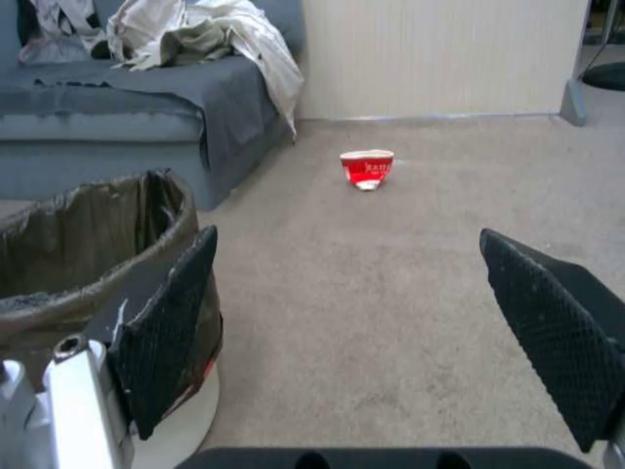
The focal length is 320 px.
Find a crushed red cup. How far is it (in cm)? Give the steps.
Pixel: (365, 168)
Edges: (344, 170), (389, 170)
Size in the image = 389 - 344 = 45 px
True size ≈ 13.5 cm
Depth = focal length · true size / size in the image = 320 · 13.5 / 45 = 96.0 cm
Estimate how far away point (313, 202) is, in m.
0.942
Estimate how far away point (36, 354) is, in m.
0.256
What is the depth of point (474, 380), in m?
0.466
